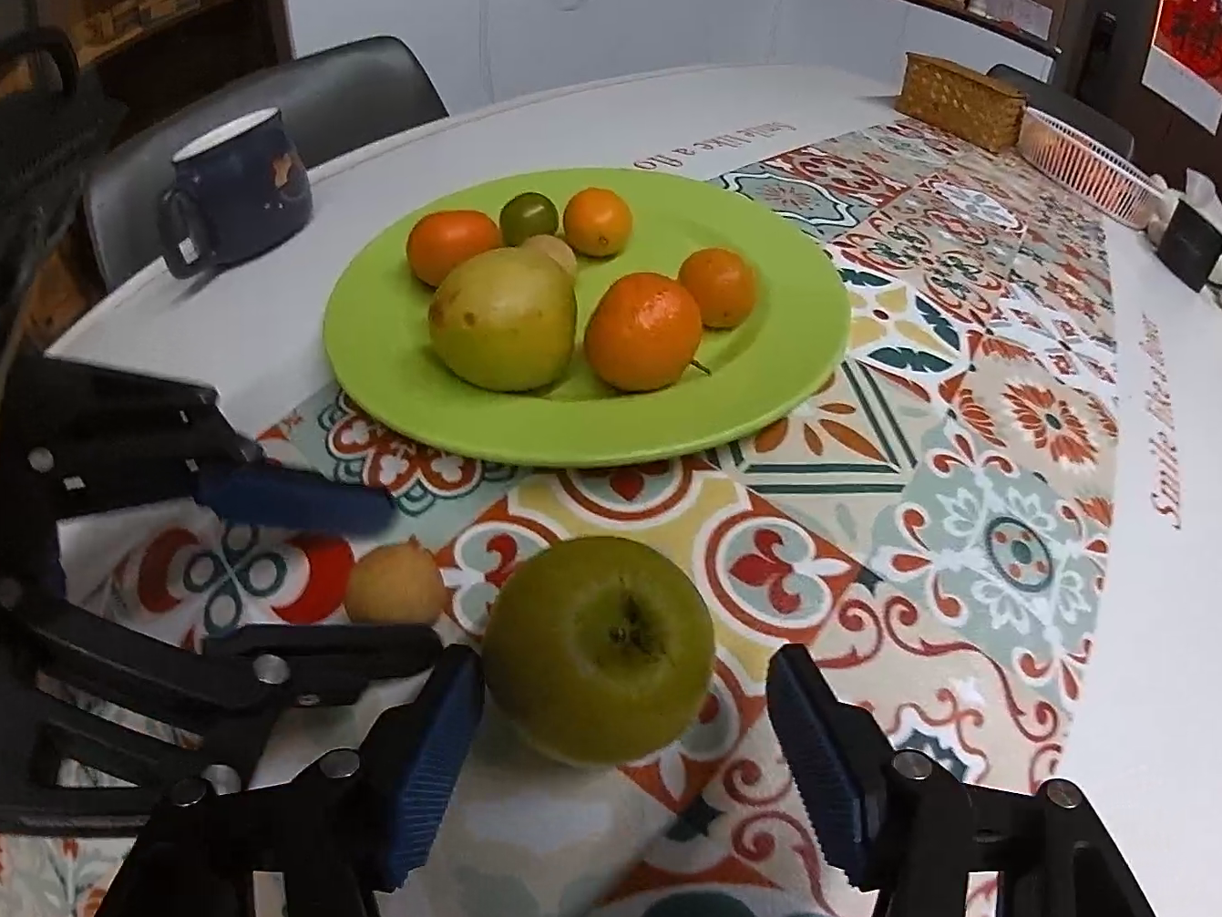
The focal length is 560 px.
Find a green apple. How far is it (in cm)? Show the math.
Pixel: (599, 637)
Edge pixels: (525, 563), (676, 737)
Size in the image = √((676 − 525)² + (737 − 563)²) = 230 px
Physical size ≈ 4.6 cm
Distance from the camera = focal length × physical size ÷ size in the image = 560 × 4.6 ÷ 230 = 11.2 cm
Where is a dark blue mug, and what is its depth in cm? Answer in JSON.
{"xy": [240, 197], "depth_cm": 23.8}
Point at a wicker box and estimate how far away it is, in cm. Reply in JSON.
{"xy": [943, 94], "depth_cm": 50.1}
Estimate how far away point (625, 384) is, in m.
0.179
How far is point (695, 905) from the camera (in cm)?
10.6
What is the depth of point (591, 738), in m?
0.098
